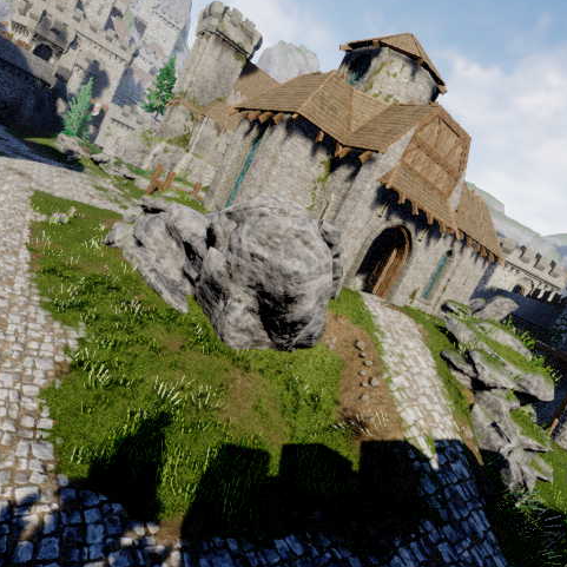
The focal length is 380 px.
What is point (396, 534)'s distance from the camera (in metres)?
8.69

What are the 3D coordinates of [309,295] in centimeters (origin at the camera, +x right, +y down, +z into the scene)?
(82, 33, 1206)

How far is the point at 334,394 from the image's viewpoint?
41.2 feet

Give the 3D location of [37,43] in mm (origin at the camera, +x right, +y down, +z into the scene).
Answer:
(-36725, -35915, 53193)

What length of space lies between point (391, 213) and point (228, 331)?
375 inches

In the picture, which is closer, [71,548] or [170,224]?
[71,548]

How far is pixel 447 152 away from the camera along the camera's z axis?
17870 mm

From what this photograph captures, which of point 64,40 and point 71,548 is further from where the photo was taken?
point 64,40

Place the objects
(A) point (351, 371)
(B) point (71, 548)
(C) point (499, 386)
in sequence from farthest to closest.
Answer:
(C) point (499, 386) > (A) point (351, 371) > (B) point (71, 548)

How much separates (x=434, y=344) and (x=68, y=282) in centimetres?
1529

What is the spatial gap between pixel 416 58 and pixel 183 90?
42.9 meters

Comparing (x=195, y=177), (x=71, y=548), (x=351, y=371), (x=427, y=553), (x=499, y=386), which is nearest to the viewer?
(x=71, y=548)

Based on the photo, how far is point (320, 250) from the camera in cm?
1164

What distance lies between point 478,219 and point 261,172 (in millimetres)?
18161

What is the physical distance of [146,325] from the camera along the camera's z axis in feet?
43.0

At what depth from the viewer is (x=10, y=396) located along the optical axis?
8006mm

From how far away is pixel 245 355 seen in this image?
13561mm

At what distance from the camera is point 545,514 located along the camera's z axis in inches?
589

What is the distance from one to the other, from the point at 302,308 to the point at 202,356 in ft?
12.3

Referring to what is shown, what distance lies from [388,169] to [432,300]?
46.5 ft

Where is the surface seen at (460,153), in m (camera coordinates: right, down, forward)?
(8.74, -6.47, 18.38)

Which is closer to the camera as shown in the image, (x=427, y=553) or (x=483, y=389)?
(x=427, y=553)

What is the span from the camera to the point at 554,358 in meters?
30.4
